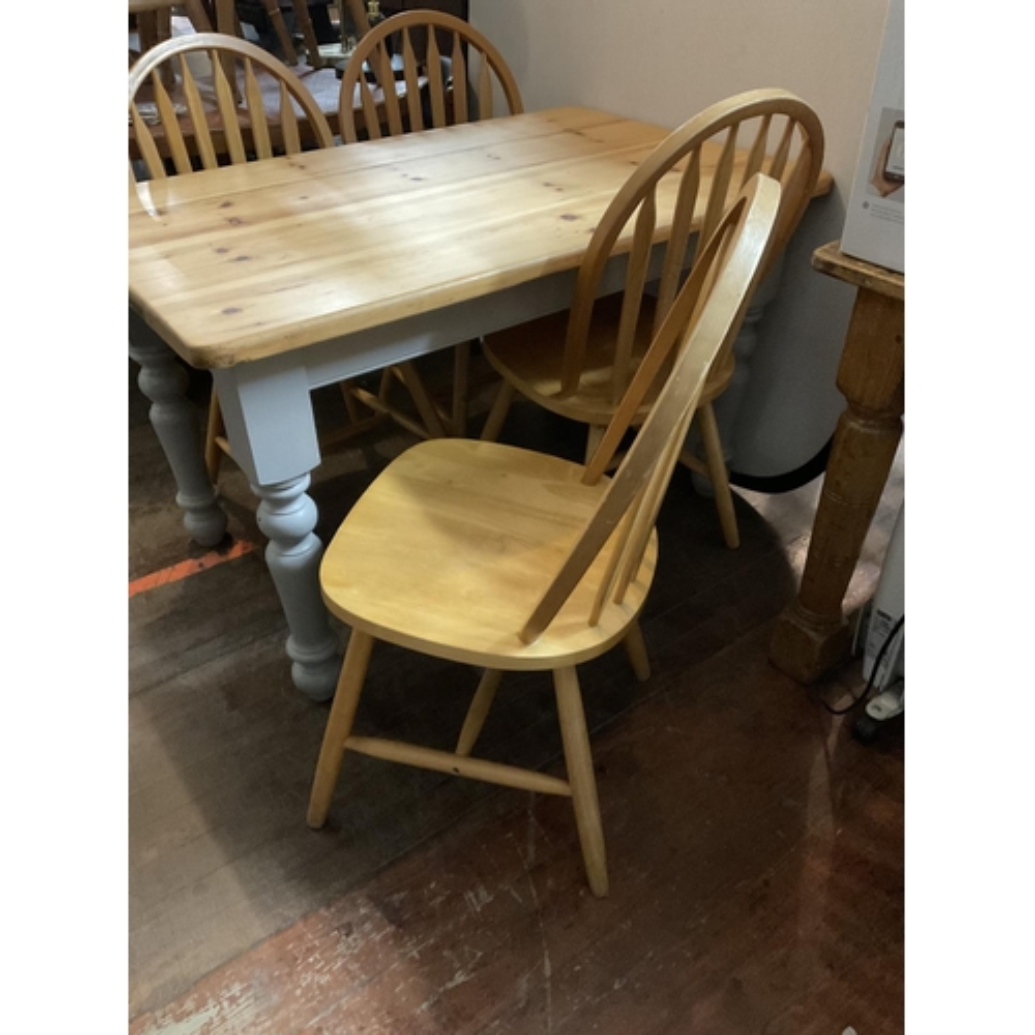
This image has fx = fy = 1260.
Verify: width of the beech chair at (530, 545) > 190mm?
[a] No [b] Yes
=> [b]
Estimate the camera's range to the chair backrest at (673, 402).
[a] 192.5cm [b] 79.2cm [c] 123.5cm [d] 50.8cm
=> [c]
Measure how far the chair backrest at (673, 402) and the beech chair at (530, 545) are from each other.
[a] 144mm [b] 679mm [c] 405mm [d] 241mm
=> [c]
